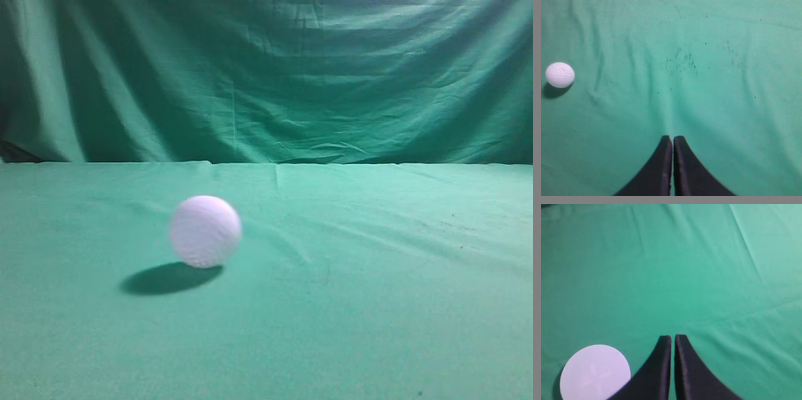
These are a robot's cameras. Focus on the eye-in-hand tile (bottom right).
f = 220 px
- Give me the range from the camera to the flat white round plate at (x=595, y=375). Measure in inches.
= 16
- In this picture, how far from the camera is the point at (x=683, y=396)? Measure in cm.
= 7
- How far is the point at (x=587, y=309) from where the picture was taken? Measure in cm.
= 46
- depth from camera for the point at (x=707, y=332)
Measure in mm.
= 435
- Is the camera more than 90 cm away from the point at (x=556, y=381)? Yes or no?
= no
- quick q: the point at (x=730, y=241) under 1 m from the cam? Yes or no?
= yes
